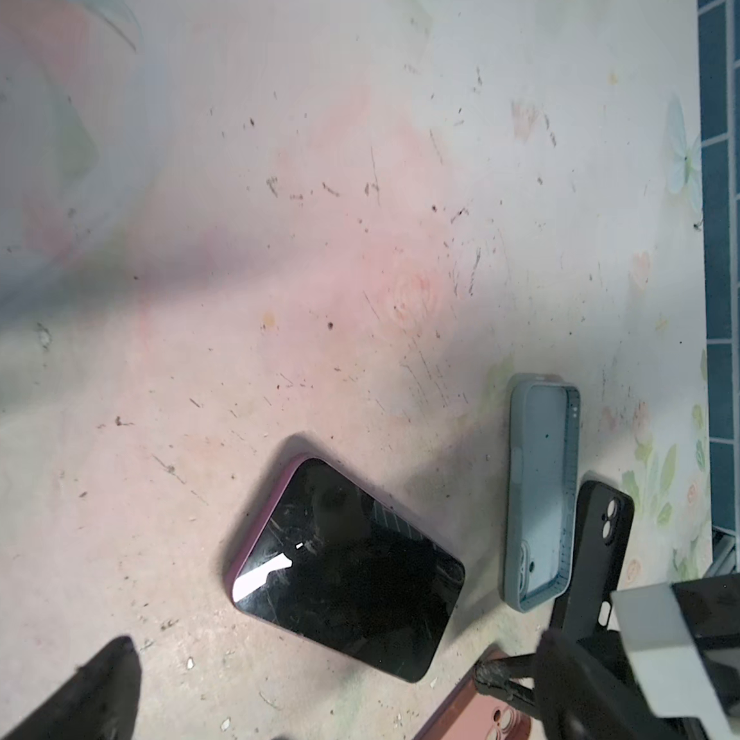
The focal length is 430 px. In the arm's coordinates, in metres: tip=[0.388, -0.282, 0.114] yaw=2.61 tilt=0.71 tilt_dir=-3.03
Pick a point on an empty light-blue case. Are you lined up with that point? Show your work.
Empty light-blue case: at (541, 490)
Spot straight below the gripper: (186, 520)
Gap right in the picture ~ 0.255 m
Gap up in the picture ~ -0.026 m, ignoring height (the point only appears above the landing spot because of the viewpoint)
Picture right, in the arm's axes = (cos(yaw), sin(yaw)) = (cos(2.61), sin(2.61)) = (-0.862, 0.507)
Picture up, in the arm's axes = (-sin(yaw), cos(yaw)) = (-0.507, -0.862)
Move = gap right * picture right + gap up * picture up = 0.255 * (-0.862, 0.507) + (-0.026) * (-0.507, -0.862) = (-0.207, 0.152) m
Goal = tip + move = (0.388, -0.282) + (-0.207, 0.152) = (0.181, -0.130) m
Length of the move = sqrt((-0.207)**2 + 0.152**2) = 0.257 m
Lined up (within 0.02 m)? 0.257 >= 0.02, so no
